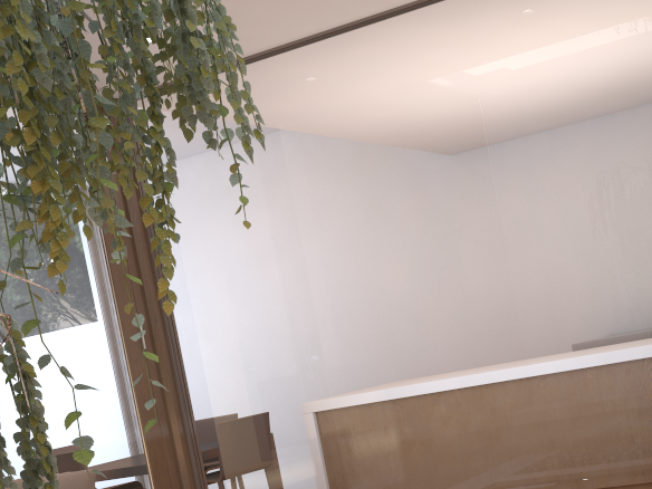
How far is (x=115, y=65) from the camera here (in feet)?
5.57

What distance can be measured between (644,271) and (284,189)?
1.90 metres

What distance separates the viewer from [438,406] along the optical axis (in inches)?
175

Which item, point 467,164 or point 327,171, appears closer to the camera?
point 467,164

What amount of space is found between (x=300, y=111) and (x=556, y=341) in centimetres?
170

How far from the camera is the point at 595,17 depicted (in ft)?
12.9

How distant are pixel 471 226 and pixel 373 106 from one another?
0.75 meters

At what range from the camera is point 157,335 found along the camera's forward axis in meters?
5.42

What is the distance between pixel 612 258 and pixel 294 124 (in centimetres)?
176

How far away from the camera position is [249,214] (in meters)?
5.11

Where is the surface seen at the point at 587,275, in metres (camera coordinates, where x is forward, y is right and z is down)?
(3.96, 1.06, 0.11)

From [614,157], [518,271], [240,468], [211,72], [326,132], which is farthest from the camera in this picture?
[240,468]

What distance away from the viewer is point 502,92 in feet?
13.8

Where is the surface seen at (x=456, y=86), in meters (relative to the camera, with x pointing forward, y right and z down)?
(4.36, 0.54, -0.71)

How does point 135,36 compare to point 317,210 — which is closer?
point 135,36

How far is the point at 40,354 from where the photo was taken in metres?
4.98

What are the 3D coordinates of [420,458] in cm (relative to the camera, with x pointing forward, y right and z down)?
(451, 41, 100)

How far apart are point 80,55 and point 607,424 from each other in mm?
2897

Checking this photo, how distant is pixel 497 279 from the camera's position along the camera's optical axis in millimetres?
4239

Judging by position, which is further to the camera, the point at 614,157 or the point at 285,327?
the point at 285,327

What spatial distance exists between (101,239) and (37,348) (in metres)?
0.66

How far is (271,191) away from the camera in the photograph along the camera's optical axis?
5.02 metres

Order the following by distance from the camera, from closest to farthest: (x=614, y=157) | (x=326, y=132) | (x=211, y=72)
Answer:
(x=211, y=72) → (x=614, y=157) → (x=326, y=132)
